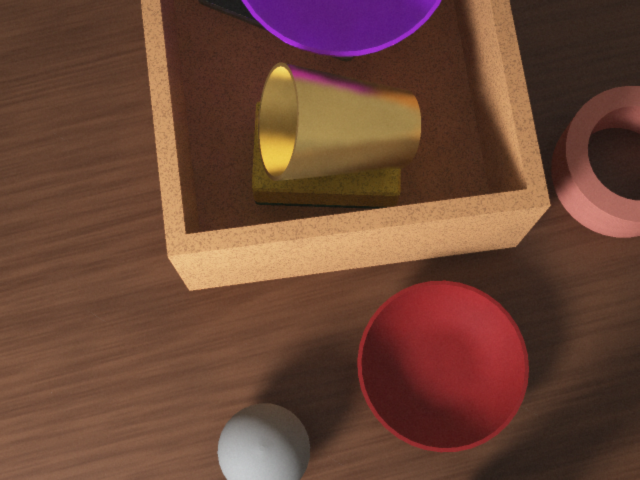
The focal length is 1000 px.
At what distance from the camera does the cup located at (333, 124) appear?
Depth: 67.6cm.
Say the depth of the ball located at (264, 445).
Approximately 68.6cm.
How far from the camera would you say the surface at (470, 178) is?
Somewhere near 80.0cm.
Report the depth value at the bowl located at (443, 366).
Around 76.3cm.
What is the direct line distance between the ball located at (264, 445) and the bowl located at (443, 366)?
Straight line: 16.0cm.
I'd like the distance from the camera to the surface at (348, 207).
79.1cm, roughly.
